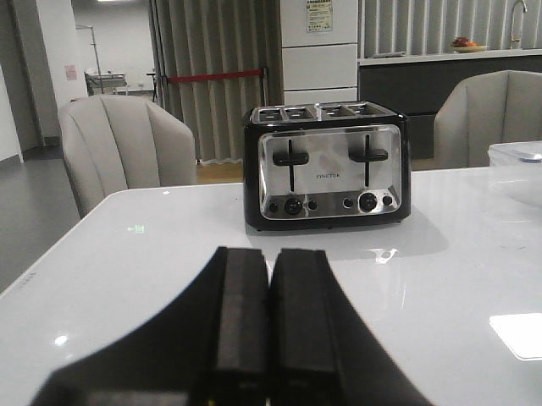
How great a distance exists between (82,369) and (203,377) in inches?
0.71

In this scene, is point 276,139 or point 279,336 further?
point 276,139

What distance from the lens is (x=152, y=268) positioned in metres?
0.573

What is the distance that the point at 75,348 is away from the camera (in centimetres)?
41.9

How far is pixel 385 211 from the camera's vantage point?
0.640 metres

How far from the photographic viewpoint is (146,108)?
162.8 centimetres

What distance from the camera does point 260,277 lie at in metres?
0.103

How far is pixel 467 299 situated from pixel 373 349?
0.443 metres

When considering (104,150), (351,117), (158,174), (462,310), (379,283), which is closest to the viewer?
(462,310)

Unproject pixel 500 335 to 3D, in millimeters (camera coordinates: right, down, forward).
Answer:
(219, 145, 400)

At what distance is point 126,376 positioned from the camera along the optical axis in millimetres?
62

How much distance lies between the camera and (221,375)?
2.78 inches

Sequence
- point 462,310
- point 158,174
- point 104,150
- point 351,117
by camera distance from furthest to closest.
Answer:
point 158,174 > point 104,150 > point 351,117 > point 462,310

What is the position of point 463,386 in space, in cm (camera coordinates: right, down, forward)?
(15.7, 16.7, 34.4)

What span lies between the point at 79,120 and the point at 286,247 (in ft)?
3.622

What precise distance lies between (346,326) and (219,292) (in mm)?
29

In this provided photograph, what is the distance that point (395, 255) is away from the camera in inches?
22.34

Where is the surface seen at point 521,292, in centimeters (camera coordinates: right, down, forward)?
(27.9, 12.1, 46.8)

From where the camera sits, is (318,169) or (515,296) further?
(318,169)

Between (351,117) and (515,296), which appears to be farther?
(351,117)

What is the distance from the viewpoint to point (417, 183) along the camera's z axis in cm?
86.0

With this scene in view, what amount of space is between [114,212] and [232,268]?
29.66 inches

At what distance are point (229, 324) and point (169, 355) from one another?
1.7 centimetres
